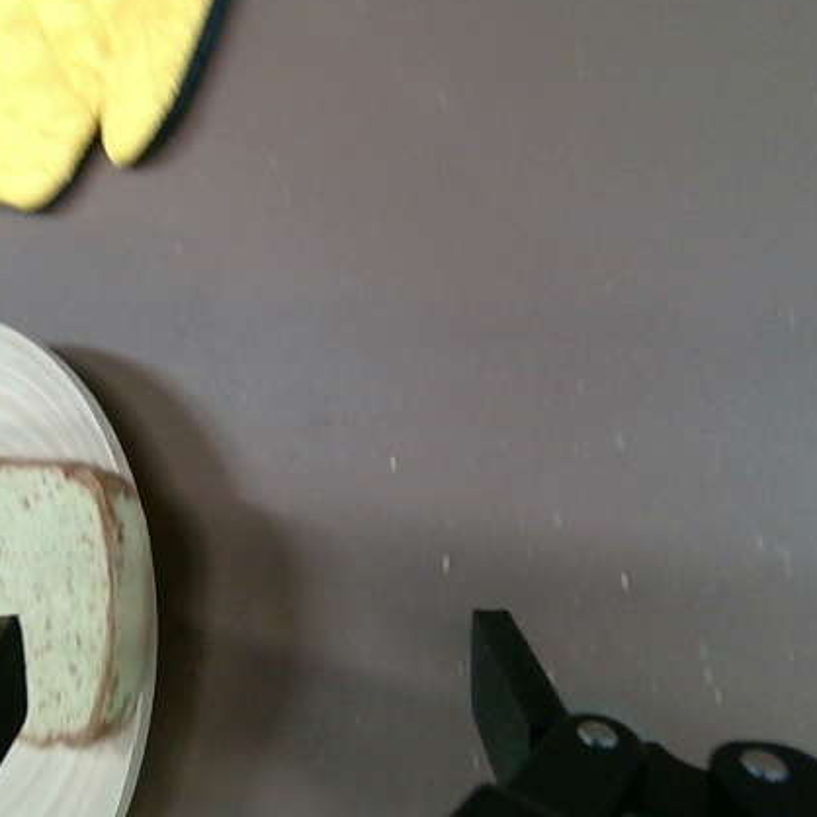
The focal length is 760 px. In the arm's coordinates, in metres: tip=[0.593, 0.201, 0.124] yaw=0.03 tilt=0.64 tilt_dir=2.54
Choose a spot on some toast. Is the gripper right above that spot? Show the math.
Toast: pixel (40, 593)
Going straight down, the gripper lands at: (453, 588)
Gap right in the image: about -0.152 m
Gap up in the image: about -0.001 m
Image right, in the arm's axes = (cos(yaw), sin(yaw)) = (cos(0.03), sin(0.03)) = (1.000, 0.030)
Image up, in the arm's axes = (-sin(yaw), cos(yaw)) = (-0.030, 1.000)
Move = gap right * image right + gap up * image up = -0.152 * (1.000, 0.030) + (-0.001) * (-0.030, 1.000) = (-0.152, -0.006) m
New position = tip + move = (0.593, 0.201) + (-0.152, -0.006) = (0.441, 0.195) m
Length of the move = sqrt((-0.152)^2 + (-0.006)^2) = 0.152 m
Lined up (within 0.02 m)? 0.152 >= 0.02, so no
